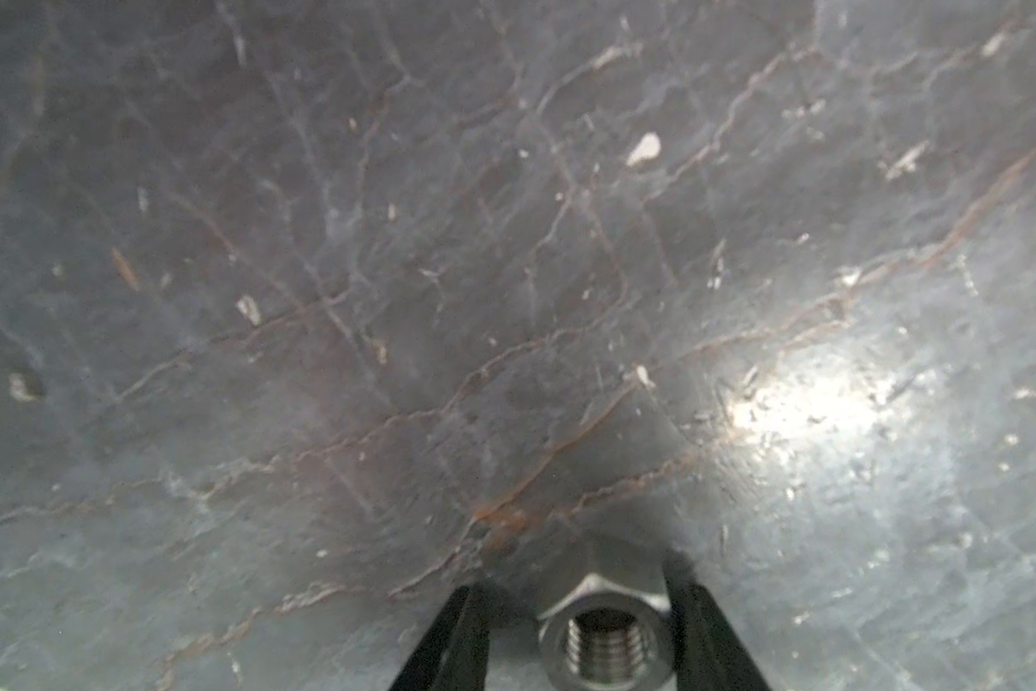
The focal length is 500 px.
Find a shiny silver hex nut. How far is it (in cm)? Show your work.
Position in the image: (602, 597)
Edge pixels: (539, 628), (667, 618)
Size in pixels = √((667 − 539)² + (628 − 618)²) = 128 px
Actual size ≈ 2.3 cm
Distance = focal length × actual size / size in pixels = 500 × 2.3 / 128 = 9.0 cm
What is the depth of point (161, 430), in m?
0.091
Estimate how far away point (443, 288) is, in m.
0.084
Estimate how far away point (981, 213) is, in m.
0.079
